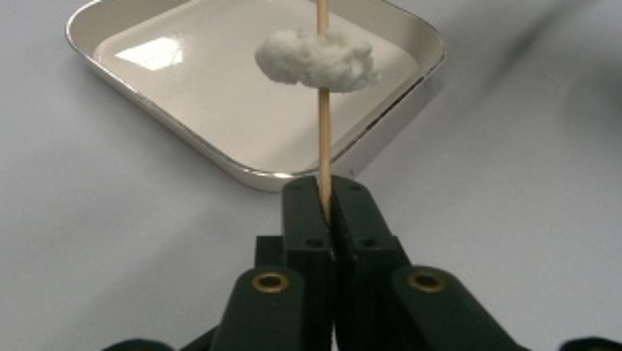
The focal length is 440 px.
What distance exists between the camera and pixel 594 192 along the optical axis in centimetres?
20.6

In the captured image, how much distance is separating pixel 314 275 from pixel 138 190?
0.111 metres

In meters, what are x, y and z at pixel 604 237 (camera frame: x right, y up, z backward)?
(0.120, -0.026, -0.189)

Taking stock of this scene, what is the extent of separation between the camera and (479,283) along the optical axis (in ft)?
0.536

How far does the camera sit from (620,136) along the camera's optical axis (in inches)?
9.31

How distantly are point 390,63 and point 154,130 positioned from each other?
13.1 centimetres

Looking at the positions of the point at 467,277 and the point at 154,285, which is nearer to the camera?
the point at 154,285

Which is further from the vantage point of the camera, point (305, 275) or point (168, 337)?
point (168, 337)

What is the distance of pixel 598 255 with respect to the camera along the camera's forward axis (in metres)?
0.182

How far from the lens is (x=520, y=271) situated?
170mm

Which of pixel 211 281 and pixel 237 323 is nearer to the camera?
pixel 237 323

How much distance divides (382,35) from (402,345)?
219mm

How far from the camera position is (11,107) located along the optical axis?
0.181 m

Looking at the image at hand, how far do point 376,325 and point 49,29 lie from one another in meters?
0.233

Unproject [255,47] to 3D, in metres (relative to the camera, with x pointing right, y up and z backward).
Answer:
(-0.030, 0.069, -0.234)

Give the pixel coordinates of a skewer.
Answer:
(324, 136)

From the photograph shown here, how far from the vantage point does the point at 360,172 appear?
19.0cm

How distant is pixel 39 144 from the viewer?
0.170m
